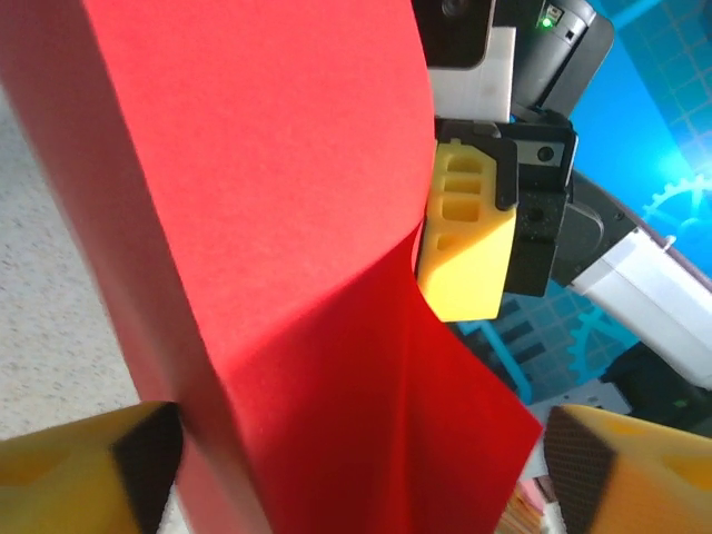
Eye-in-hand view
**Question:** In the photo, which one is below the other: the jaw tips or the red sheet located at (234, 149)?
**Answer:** The jaw tips.

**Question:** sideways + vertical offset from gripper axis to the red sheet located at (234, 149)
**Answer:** Left: 2.2 centimeters, then up: 5.7 centimeters.

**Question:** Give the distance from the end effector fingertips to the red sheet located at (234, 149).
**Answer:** 6.2 centimeters.

